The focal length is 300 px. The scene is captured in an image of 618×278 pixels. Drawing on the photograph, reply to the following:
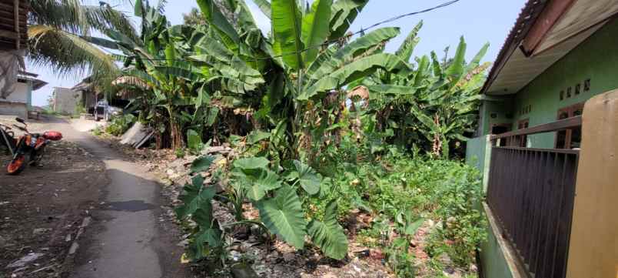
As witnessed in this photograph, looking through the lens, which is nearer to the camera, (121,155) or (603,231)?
(603,231)

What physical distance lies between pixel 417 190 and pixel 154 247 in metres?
4.15

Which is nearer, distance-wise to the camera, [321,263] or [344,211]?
[321,263]

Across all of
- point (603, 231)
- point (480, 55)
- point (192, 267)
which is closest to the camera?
point (603, 231)

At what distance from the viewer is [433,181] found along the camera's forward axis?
5875mm

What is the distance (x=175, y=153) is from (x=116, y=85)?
3703 mm

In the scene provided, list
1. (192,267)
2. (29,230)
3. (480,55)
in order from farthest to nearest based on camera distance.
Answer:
(480,55), (29,230), (192,267)

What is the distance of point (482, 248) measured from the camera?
4168 millimetres

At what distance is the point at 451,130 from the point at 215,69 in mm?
7528

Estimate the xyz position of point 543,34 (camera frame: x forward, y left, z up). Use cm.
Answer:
(308, -236, 105)

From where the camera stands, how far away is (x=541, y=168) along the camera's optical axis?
1.94 metres

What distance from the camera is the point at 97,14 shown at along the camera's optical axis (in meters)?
10.1

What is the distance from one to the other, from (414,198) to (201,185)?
322 centimetres

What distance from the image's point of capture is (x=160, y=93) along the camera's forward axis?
926cm

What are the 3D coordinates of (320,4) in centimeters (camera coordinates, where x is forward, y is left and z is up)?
(387, -15, 171)

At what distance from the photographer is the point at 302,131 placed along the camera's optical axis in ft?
15.4

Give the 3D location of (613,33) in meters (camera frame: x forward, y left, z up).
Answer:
(3.58, -3.57, 1.24)

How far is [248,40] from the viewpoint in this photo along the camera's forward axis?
4.38 m

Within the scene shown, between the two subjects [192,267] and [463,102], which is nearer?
[192,267]

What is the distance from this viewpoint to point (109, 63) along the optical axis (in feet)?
34.7

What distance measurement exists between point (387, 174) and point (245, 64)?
3895 mm

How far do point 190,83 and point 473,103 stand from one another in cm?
894

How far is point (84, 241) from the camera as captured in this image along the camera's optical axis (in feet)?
12.3
